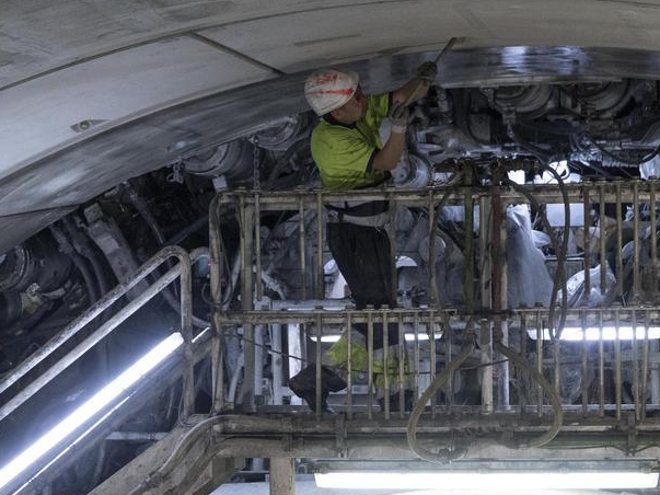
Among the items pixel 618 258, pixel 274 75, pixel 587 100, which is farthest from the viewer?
pixel 587 100

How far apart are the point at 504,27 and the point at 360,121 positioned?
2.94ft

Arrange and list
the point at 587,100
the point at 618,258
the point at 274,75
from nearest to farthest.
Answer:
the point at 618,258 → the point at 274,75 → the point at 587,100

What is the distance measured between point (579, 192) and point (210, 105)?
252 cm

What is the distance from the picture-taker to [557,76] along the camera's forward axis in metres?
8.53

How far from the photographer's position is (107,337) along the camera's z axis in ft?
34.5

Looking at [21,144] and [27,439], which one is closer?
[21,144]

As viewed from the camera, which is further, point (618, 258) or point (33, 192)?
point (33, 192)

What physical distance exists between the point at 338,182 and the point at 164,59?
122cm

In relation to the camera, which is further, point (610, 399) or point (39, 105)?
point (610, 399)

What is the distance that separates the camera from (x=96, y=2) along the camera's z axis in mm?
5024

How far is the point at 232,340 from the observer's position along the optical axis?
9571 mm

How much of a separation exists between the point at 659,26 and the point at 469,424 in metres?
2.06

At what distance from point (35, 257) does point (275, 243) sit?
6.15 feet

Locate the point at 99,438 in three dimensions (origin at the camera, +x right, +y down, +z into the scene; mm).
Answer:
(-1644, 1358, 9173)

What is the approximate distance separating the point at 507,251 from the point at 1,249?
3.95 meters

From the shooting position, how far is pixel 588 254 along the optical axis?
6.30m

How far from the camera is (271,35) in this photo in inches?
248

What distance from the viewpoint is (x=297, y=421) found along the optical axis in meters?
6.40

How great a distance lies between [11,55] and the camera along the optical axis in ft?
18.0

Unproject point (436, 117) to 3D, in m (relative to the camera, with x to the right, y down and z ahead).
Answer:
(0.80, -0.97, 9.90)

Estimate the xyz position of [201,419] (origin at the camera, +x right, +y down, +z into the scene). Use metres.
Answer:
(-0.65, 0.87, 6.54)

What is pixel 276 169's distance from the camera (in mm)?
10275
